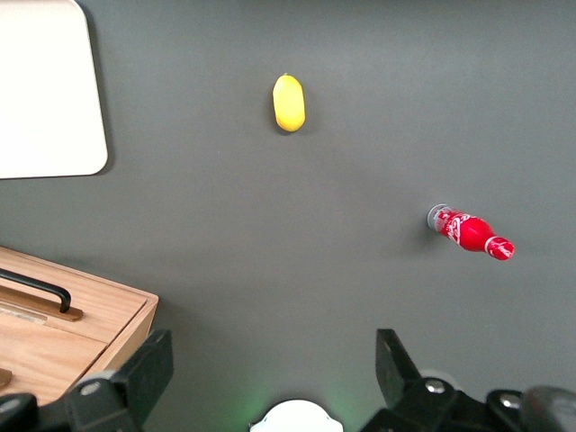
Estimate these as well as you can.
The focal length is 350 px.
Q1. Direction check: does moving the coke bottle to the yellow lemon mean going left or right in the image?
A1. Left.

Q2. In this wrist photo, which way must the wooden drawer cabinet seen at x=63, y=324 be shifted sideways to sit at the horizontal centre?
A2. Right.

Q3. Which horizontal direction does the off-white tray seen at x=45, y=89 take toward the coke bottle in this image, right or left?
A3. Right.

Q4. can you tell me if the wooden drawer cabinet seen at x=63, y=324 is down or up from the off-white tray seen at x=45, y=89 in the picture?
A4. Down.

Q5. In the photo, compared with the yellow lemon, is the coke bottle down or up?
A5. Down.

